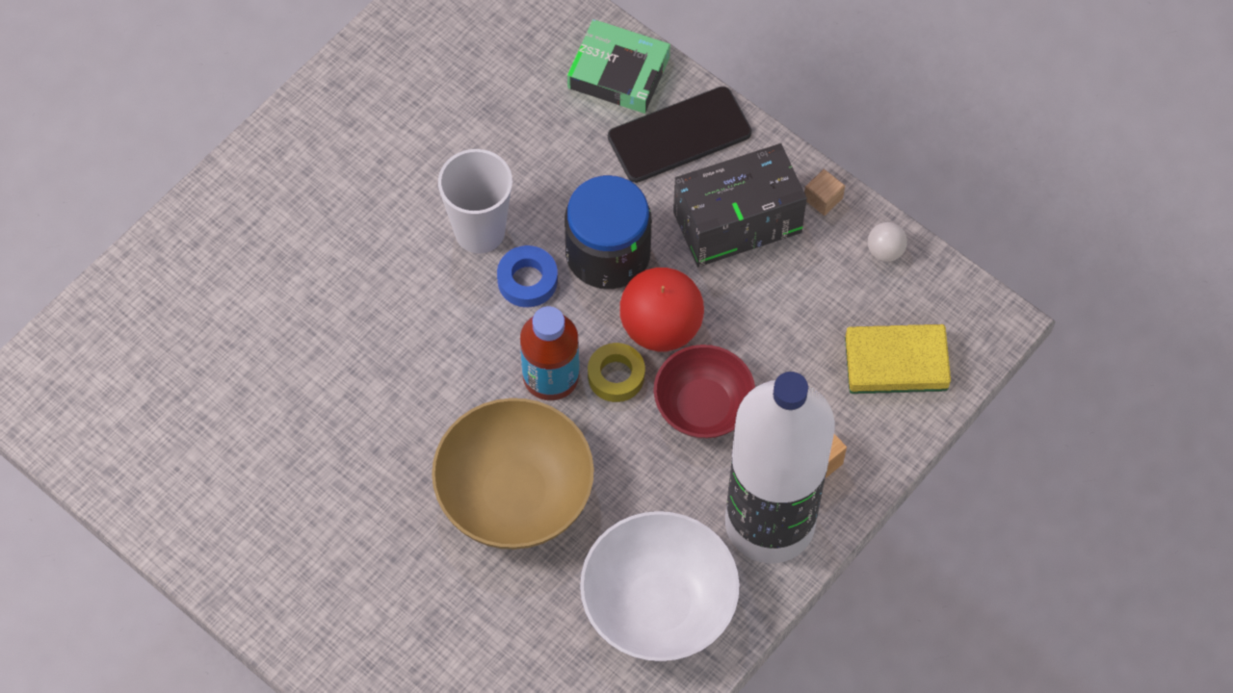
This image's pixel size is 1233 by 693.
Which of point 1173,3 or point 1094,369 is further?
point 1173,3

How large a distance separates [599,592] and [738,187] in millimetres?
437

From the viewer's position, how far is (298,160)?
264.4 cm

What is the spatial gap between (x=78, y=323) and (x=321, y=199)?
27.8 cm

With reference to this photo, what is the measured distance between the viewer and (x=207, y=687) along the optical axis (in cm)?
304.1

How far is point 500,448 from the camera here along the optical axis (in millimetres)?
2495

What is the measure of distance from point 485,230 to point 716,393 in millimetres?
283

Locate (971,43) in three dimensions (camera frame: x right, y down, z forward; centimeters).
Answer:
(48.1, -41.1, 344.0)

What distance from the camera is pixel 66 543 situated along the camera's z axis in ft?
10.239

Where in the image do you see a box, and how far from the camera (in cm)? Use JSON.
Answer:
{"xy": [739, 204], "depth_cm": 253.7}

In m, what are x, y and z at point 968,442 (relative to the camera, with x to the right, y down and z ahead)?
(0.442, 0.120, 3.184)

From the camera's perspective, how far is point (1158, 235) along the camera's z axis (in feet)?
10.869

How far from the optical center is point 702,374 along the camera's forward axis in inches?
99.65

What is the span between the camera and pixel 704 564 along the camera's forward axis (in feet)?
7.976

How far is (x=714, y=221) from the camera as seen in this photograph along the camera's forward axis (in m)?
2.529

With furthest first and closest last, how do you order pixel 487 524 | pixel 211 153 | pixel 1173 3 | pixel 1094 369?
pixel 1173 3, pixel 1094 369, pixel 211 153, pixel 487 524

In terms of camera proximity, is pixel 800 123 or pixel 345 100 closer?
pixel 345 100

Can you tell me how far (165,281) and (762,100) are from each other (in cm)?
108.0
